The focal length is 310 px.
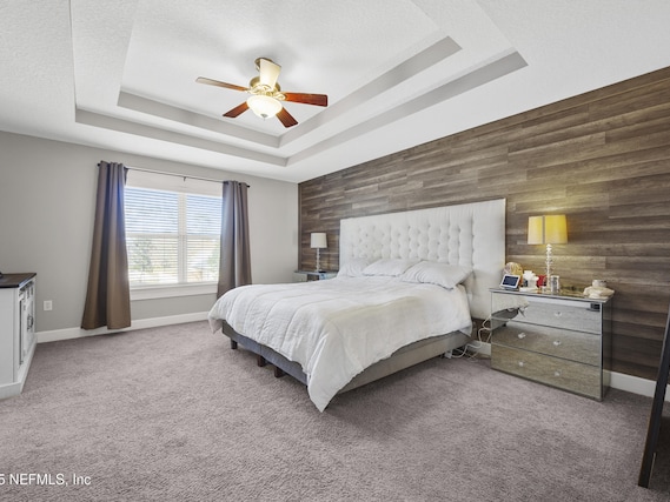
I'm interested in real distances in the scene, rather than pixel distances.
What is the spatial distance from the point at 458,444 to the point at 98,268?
4438mm

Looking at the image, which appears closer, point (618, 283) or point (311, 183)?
point (618, 283)

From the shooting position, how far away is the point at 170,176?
4.70 metres

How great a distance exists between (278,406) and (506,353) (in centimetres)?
203

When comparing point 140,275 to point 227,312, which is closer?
point 227,312

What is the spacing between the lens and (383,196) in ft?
14.9

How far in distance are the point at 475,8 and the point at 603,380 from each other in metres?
2.75

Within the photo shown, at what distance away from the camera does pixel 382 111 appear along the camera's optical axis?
341 centimetres

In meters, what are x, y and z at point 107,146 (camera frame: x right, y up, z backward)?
(-2.93, 1.35, -4.10)

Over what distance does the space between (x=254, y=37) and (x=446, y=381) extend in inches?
126

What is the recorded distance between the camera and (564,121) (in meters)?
2.80

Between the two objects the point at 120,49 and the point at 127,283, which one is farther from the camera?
the point at 127,283

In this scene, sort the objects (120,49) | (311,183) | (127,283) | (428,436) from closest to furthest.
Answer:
1. (428,436)
2. (120,49)
3. (127,283)
4. (311,183)

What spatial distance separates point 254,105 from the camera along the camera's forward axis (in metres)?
2.74

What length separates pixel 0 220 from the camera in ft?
11.6

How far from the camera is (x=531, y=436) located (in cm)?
186

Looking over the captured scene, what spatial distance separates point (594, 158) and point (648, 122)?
1.26 ft

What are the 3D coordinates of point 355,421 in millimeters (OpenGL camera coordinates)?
(132, -1109, -2038)

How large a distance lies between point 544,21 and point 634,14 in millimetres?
476

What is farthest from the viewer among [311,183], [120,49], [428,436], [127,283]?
[311,183]

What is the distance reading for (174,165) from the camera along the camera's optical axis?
4.76 m

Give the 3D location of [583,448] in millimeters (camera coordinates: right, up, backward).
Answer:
(1400, -1113, -1748)

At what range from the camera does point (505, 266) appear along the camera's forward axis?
120 inches
